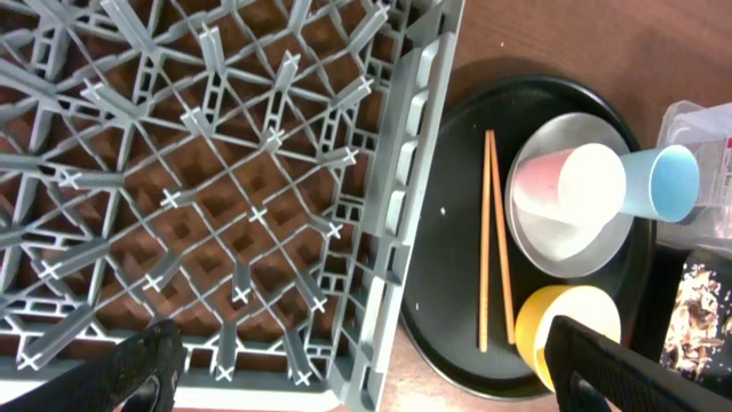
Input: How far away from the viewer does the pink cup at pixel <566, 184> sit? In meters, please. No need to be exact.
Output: 0.36 m
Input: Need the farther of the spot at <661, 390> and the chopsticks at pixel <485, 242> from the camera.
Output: The chopsticks at pixel <485, 242>
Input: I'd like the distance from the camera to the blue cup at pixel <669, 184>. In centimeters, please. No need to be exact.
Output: 38 cm
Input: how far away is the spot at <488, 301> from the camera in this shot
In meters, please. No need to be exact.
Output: 0.41 m
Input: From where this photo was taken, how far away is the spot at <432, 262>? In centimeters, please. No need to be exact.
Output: 38 cm
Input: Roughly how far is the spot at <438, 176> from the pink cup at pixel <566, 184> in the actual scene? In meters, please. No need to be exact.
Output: 0.12 m
